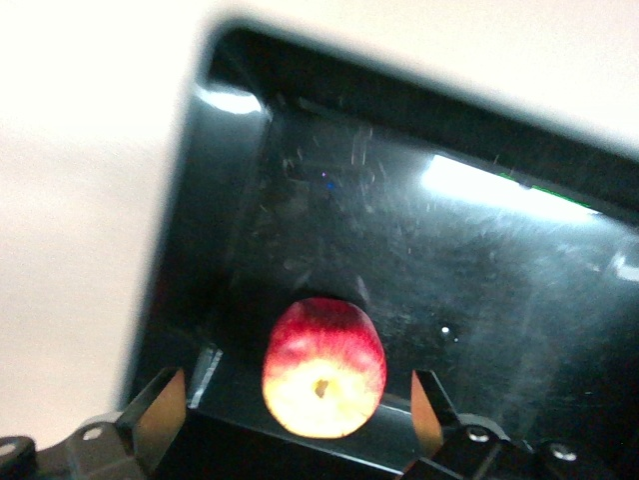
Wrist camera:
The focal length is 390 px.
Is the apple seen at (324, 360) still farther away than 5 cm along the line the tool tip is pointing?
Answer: Nope
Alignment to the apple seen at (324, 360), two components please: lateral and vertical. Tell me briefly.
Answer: 1.1 cm to the right and 0.4 cm up, then it's aligned.
